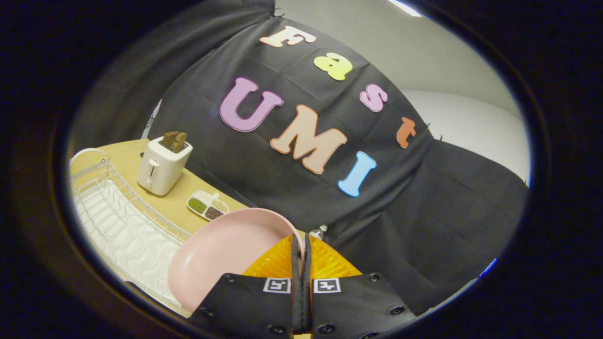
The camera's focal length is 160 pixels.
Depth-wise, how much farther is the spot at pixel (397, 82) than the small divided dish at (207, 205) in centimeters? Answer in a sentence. Subtracting the depth of the small divided dish at (207, 205) from that of the spot at pixel (397, 82) gives 128.2 centimetres.
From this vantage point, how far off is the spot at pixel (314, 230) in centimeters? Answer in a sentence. From the viewpoint of this photo, the spot at pixel (314, 230) is 61.5 centimetres away.
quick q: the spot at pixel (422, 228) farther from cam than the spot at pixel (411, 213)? no
